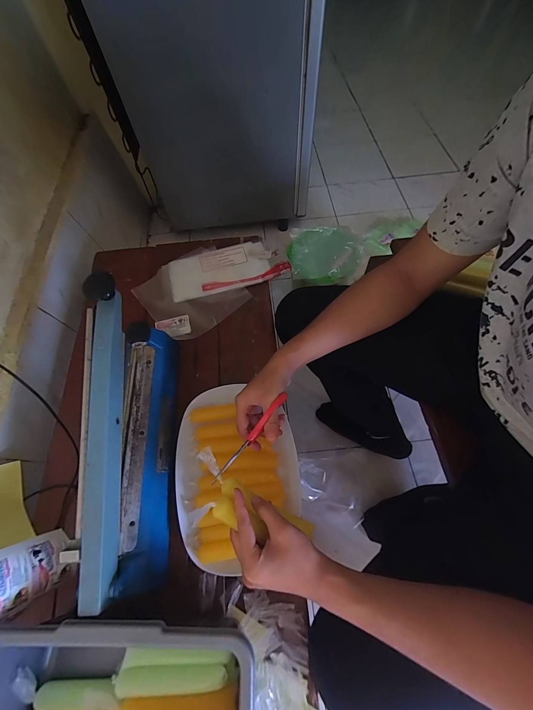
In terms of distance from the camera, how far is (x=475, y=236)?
31.3cm

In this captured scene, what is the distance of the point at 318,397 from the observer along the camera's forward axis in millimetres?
835

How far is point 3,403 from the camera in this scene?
498 millimetres

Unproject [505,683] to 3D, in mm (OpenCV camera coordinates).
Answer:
(196, 270, 231)

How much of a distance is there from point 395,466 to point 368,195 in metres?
1.086

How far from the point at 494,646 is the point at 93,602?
0.397 m

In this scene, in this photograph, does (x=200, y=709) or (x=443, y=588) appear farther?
(x=200, y=709)

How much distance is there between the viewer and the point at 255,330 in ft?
1.954

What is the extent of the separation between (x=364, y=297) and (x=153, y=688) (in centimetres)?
56.2

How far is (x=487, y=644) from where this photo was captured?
0.810ft

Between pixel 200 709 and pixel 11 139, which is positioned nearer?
pixel 200 709

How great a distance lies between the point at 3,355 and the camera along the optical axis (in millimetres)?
533

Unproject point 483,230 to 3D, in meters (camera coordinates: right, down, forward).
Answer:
(0.236, -0.135, 0.306)

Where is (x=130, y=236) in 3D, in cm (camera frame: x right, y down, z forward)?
(-51.1, -44.4, 105.6)

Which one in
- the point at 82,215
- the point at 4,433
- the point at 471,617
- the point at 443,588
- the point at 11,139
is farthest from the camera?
the point at 82,215

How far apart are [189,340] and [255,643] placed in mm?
481

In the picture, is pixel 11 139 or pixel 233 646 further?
pixel 11 139

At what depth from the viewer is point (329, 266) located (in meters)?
0.806

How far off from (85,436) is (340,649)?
445 millimetres

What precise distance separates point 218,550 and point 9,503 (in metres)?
0.341

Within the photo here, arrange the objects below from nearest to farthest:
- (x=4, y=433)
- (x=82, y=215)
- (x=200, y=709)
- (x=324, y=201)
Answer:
1. (x=200, y=709)
2. (x=4, y=433)
3. (x=82, y=215)
4. (x=324, y=201)

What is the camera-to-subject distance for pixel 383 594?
0.290m

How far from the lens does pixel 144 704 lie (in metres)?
0.331
